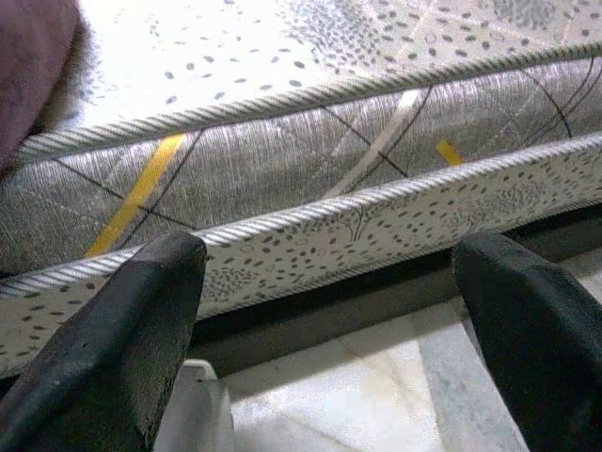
**Who's farther from the camera here, pixel 413,354 or pixel 81,120?**
pixel 413,354

**what depth is pixel 234,32 at**
24.4 centimetres

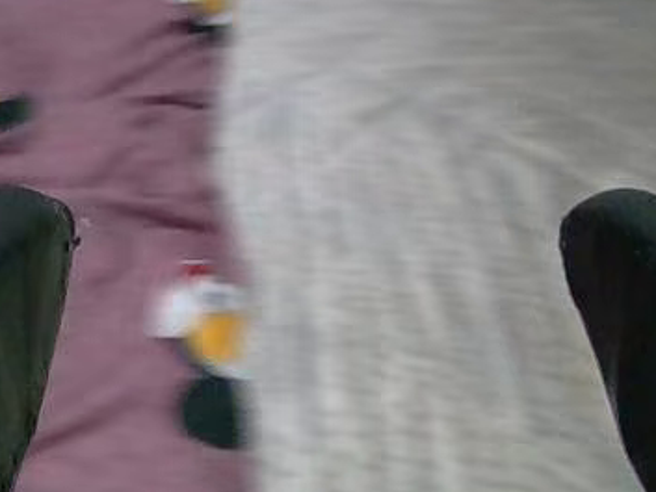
**Who's farther from the camera here, pixel 114,47 or pixel 97,483?**
pixel 114,47

**what depth is pixel 277,138 at**
69.1 centimetres

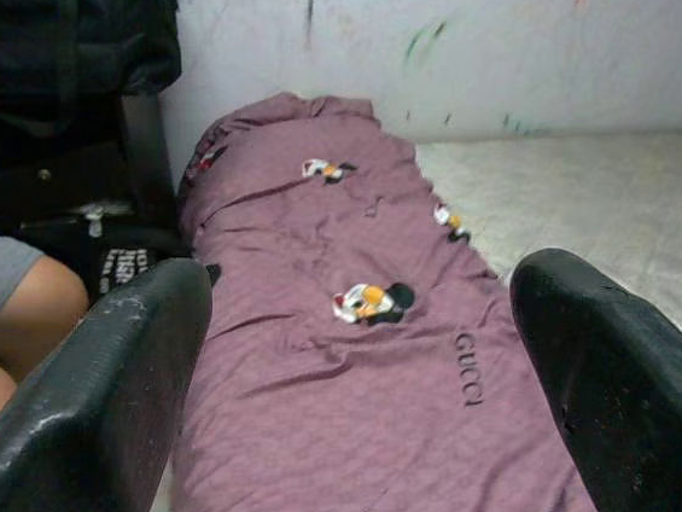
**Who's farther from the camera here, pixel 274,256 or pixel 302,393?**
pixel 274,256

**what depth is pixel 283,197 at**
100.5 centimetres

